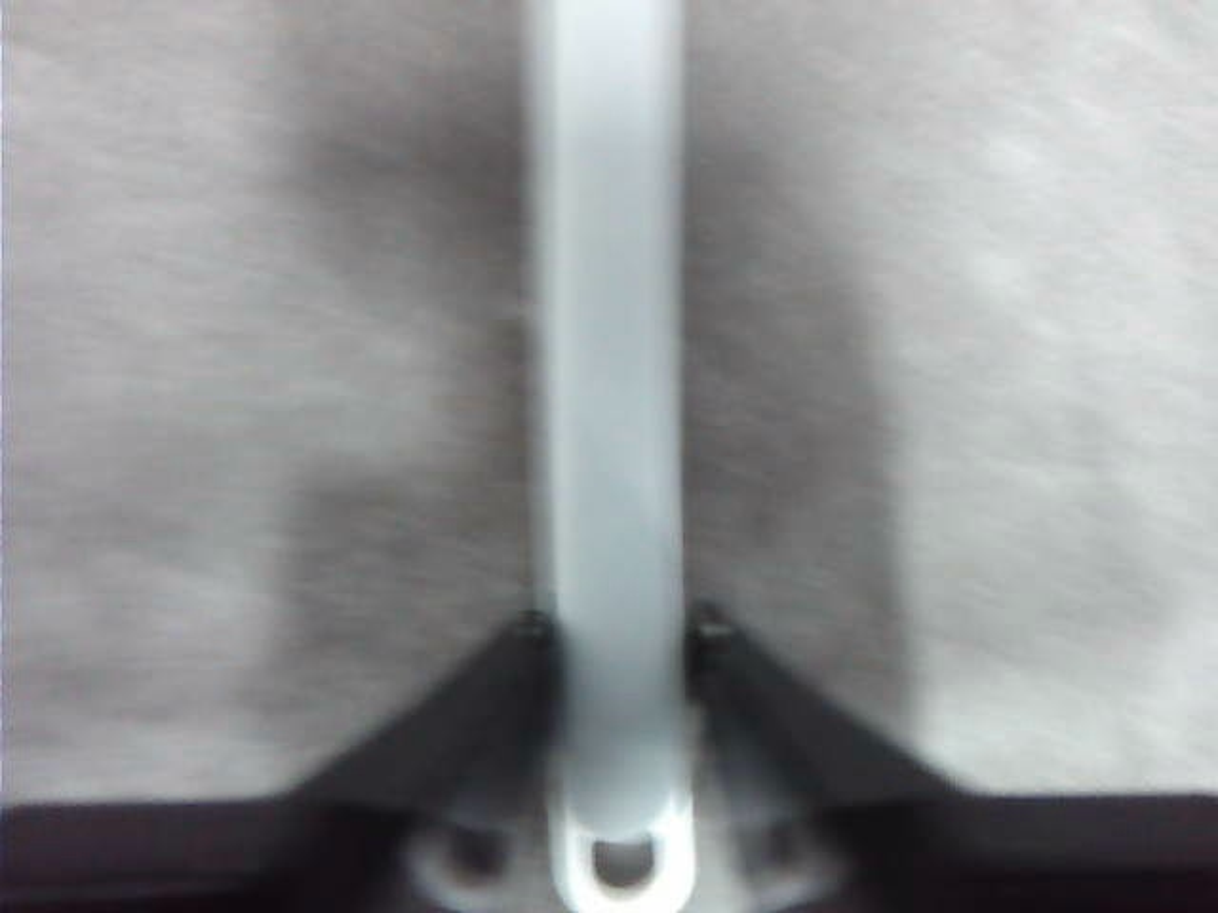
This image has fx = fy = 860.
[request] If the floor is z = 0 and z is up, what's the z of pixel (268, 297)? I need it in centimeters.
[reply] 0.0
